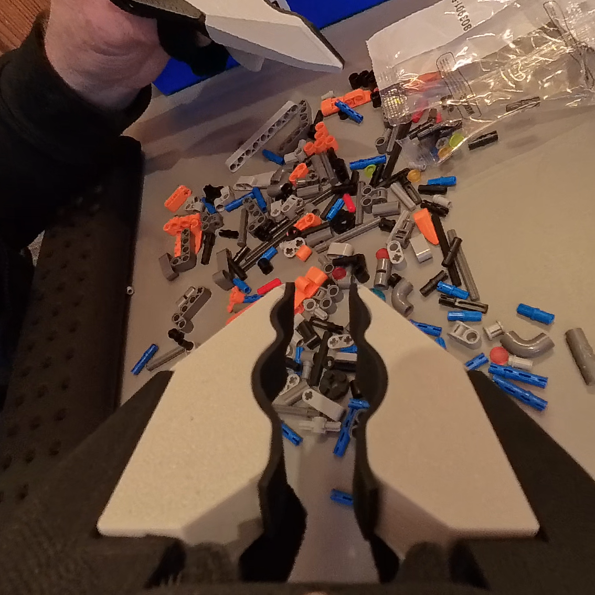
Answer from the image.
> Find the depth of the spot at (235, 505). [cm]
6.5
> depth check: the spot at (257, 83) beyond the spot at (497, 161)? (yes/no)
Yes
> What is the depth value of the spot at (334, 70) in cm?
21.3
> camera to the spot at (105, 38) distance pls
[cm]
26.5
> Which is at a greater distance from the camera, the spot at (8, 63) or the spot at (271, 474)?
spot at (8, 63)
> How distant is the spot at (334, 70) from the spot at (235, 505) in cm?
20.7
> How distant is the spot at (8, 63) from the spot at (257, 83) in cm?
18.1
